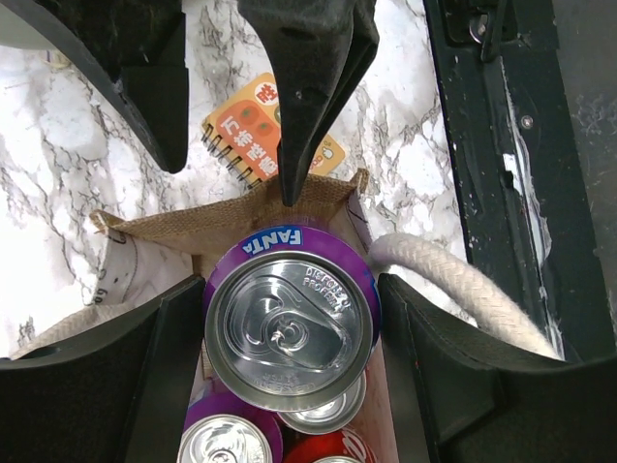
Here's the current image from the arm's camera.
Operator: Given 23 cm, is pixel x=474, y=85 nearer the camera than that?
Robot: no
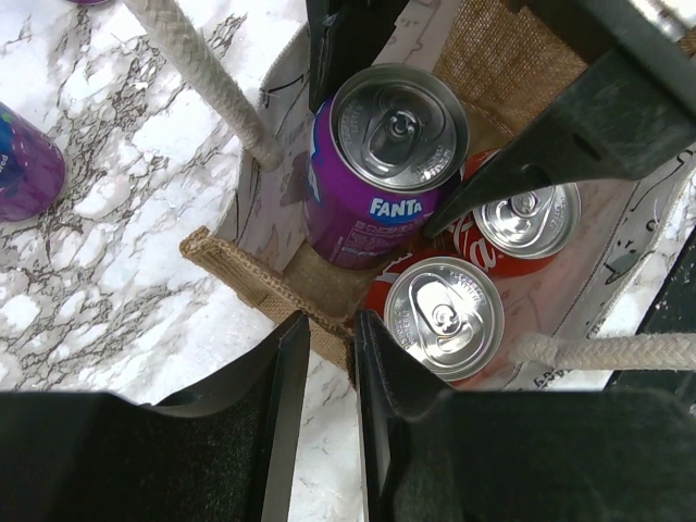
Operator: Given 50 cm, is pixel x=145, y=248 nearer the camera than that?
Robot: yes
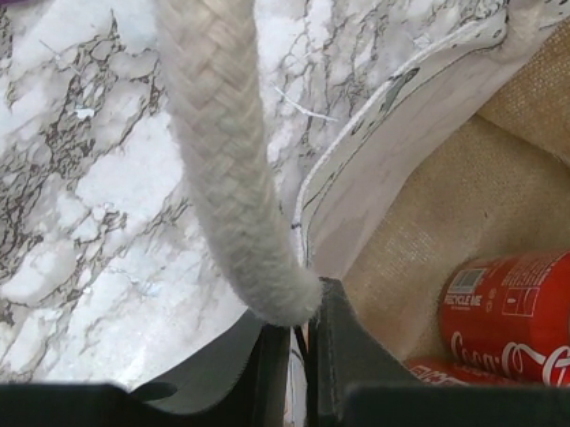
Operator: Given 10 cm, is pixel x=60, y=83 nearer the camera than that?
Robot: no
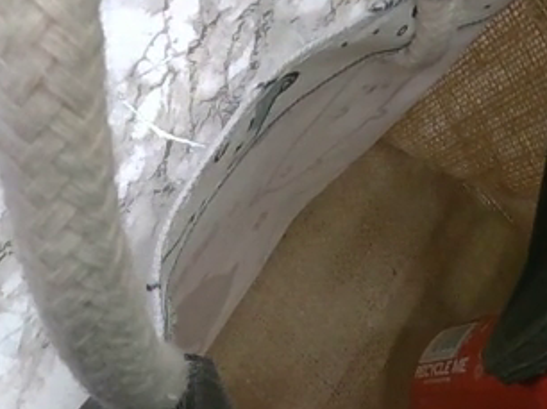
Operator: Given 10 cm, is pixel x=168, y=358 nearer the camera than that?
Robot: yes
